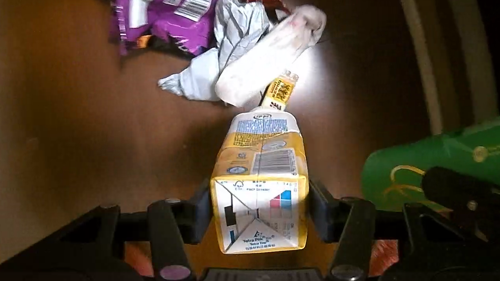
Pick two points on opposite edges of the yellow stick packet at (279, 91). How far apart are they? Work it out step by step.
Real span ~ 2.7 cm
Edges: (267, 86), (290, 96)
Span in the image = sqrt((290 - 267)**2 + (96 - 86)**2) = 25 px
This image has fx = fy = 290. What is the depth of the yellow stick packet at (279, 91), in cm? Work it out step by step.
Distance from the camera = focal length * real span / span in the image = 290 * 2.7 / 25 = 31.3 cm
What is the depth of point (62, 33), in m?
0.28
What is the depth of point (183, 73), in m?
0.30
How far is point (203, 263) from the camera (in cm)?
32.5
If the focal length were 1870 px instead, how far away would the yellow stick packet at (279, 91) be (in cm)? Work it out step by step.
Distance from the camera = focal length * real span / span in the image = 1870 * 2.7 / 25 = 202.0 cm
